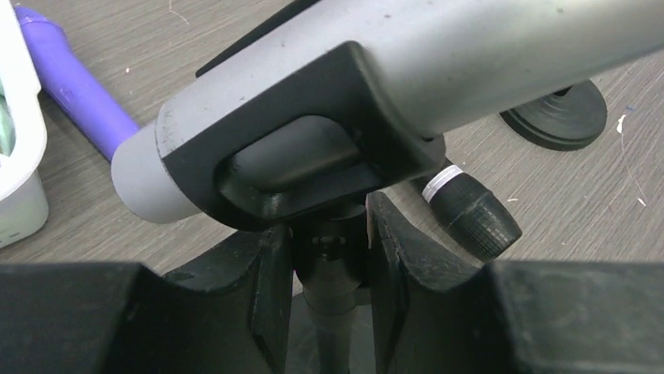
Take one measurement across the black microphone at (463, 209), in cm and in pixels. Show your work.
Real span ≈ 4.3 cm
Edges: (443, 228), (487, 189)
Span in the image = sqrt((487 - 443)^2 + (228 - 189)^2) = 59 px
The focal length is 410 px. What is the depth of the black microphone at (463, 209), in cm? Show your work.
Distance from the camera = focal length * real span / span in the image = 410 * 4.3 / 59 = 29.9 cm
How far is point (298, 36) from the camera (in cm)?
6.6
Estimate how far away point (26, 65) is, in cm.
23.2
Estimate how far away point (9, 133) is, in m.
0.233
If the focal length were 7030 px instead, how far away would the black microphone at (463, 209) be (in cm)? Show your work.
Distance from the camera = focal length * real span / span in the image = 7030 * 4.3 / 59 = 512.4 cm
